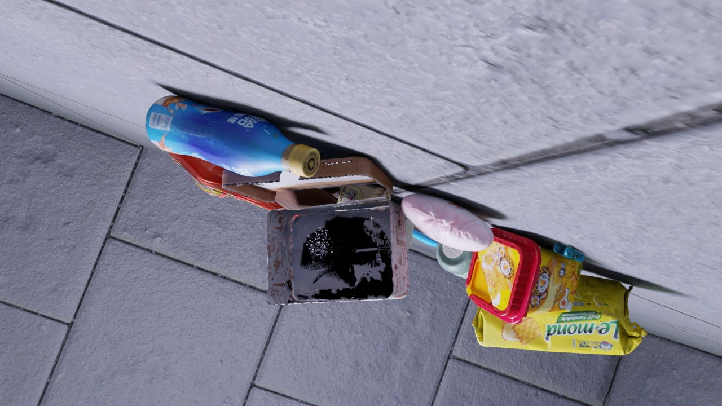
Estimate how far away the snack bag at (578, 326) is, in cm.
81.2
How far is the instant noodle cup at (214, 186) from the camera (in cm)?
80.9
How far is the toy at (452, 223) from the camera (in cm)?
66.4
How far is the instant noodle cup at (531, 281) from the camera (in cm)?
72.4
